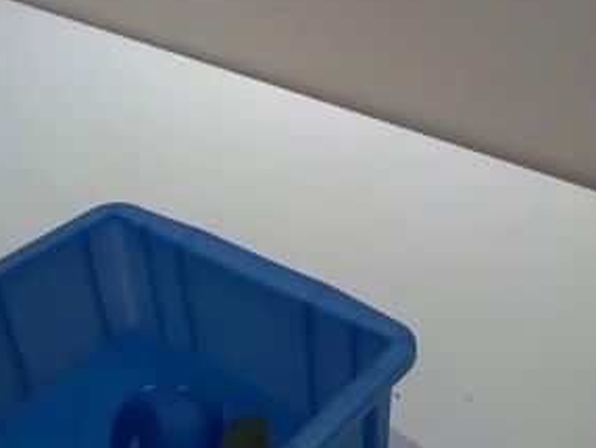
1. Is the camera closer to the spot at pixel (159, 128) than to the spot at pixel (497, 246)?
No
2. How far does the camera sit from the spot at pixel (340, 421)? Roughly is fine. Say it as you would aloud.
Twenty-eight centimetres
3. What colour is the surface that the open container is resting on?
White
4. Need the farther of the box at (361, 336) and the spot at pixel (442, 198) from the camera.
The spot at pixel (442, 198)
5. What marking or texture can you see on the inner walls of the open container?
The inner walls have straight vertical ridges running down them.
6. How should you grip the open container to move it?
Grasp it by its rim and keep it level.
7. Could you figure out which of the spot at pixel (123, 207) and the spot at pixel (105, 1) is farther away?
The spot at pixel (105, 1)
